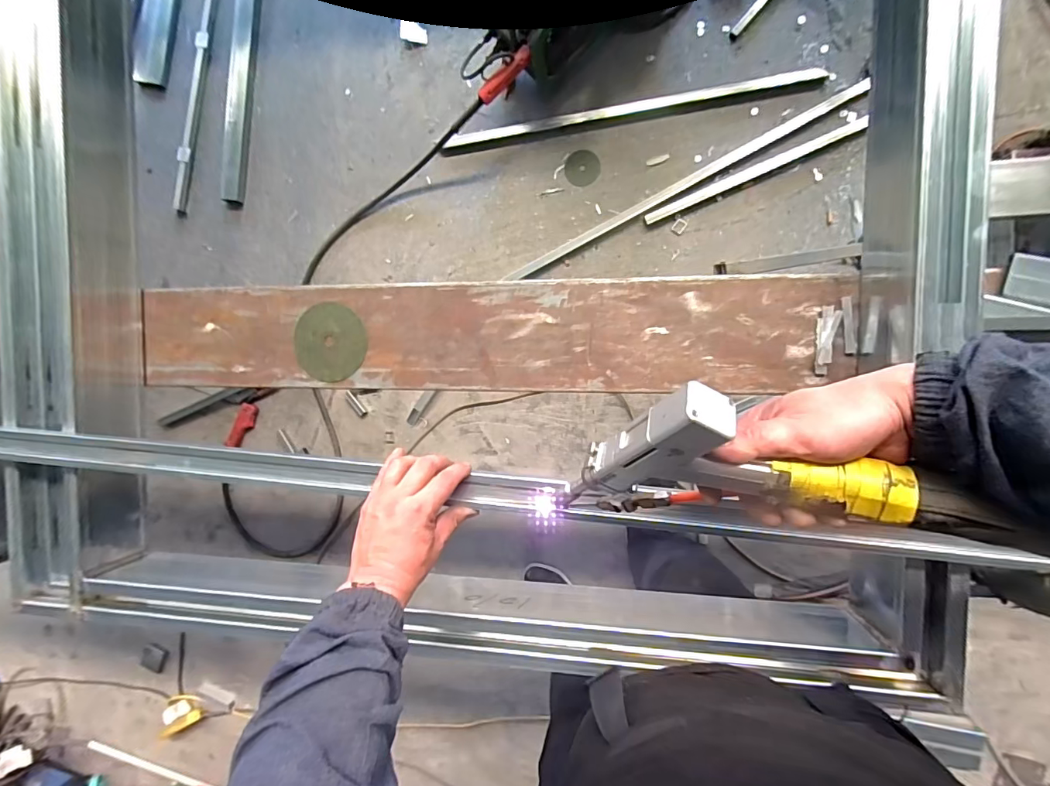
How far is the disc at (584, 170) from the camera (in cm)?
126.7
